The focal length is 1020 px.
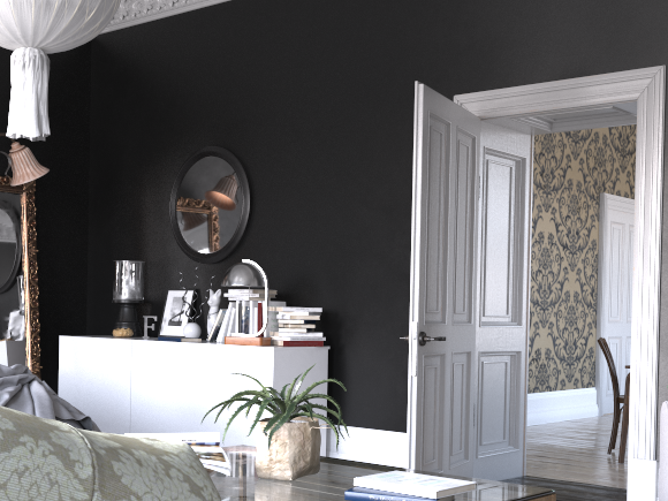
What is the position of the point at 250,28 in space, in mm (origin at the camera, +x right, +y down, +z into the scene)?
(-637, -1685, 7923)

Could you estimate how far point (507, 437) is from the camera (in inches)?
271

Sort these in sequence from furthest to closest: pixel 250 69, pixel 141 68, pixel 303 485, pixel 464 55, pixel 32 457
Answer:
pixel 141 68 > pixel 250 69 > pixel 464 55 > pixel 303 485 > pixel 32 457

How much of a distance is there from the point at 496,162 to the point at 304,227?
1497 millimetres

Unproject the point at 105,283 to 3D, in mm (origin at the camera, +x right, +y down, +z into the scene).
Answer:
(-2002, 294, 8930)

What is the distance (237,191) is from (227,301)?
848 millimetres

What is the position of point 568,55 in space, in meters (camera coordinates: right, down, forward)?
(1.39, -1.15, 6.17)

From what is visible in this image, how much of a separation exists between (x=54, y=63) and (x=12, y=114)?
467cm

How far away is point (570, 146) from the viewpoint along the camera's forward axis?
11150mm

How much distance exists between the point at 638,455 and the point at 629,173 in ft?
23.4

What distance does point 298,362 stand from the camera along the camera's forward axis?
6.86m

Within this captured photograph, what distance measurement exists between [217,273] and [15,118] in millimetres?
3674

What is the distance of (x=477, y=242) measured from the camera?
6468mm

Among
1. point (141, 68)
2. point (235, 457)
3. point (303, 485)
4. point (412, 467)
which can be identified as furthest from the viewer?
point (141, 68)

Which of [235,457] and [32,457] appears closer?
[32,457]

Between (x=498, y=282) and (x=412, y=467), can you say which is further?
(x=498, y=282)

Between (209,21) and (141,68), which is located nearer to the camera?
(209,21)

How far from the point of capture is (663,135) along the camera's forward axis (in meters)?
5.74

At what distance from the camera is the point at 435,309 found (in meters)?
5.83

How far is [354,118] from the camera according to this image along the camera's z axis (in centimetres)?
721

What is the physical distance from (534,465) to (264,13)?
13.0ft

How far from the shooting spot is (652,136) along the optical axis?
576cm

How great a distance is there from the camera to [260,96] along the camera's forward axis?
25.6 feet
